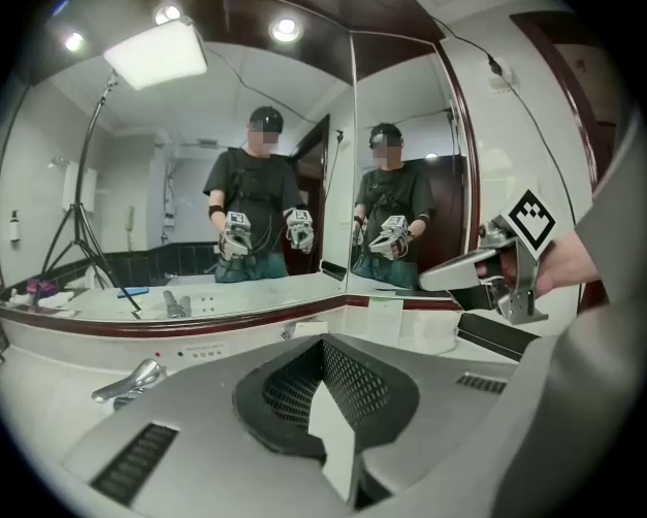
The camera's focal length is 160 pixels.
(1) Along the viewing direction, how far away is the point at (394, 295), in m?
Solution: About 0.408 m.
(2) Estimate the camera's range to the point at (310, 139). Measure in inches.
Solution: About 42.9 in.
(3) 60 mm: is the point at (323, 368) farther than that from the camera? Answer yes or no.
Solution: Yes.
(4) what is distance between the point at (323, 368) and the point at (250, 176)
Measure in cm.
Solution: About 90.6 cm.
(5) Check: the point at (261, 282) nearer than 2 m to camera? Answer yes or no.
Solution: Yes.
